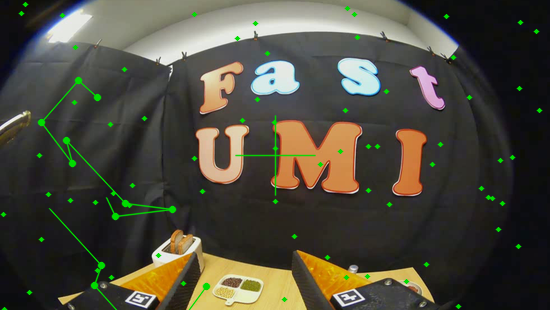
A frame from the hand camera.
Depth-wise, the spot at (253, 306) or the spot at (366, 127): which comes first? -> The spot at (253, 306)
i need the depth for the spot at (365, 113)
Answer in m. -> 0.684 m
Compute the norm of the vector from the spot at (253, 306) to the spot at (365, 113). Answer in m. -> 0.890 m
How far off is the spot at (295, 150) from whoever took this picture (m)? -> 0.750 m
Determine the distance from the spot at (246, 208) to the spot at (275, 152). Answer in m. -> 0.321 m
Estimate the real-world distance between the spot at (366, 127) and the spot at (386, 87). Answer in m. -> 0.265 m
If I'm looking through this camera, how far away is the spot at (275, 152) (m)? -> 0.779 m
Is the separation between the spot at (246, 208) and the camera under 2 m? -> Yes
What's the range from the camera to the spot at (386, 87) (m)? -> 0.661 m
